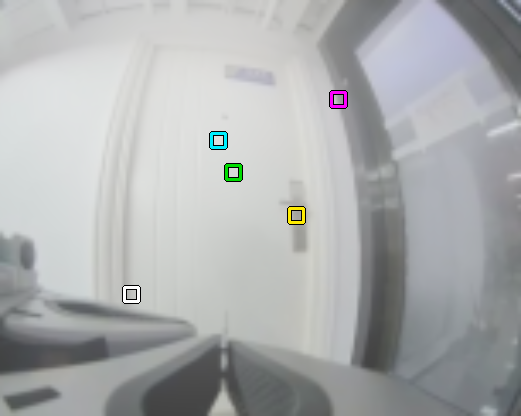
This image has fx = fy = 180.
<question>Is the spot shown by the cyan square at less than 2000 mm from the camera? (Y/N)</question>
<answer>Y.</answer>
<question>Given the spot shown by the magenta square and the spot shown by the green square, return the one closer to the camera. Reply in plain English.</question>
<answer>The spot shown by the green square is in front.</answer>
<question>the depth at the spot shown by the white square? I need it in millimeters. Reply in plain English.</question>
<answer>Close to 556 mm.</answer>
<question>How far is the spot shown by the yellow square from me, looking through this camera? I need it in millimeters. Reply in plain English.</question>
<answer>Roughly 863 mm.</answer>
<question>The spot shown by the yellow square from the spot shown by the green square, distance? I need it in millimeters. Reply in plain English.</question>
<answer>342 mm or so.</answer>
